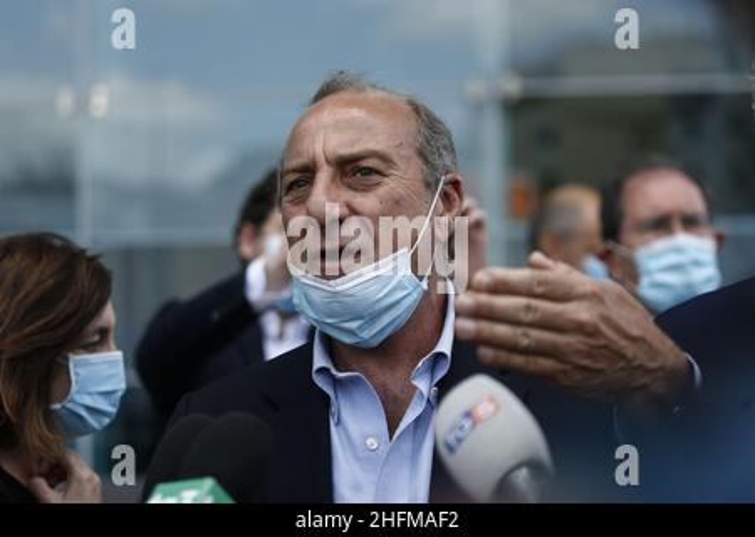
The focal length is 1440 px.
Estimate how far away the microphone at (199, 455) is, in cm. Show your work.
Opposite edges: (153, 457), (270, 457)
Physical span parallel to the image plane: about 17.4 cm
Span in pixels = 270 - 153 = 117 px
Distance = focal length * physical span / span in pixels = 1440 * 17.4 / 117 = 214.2 cm
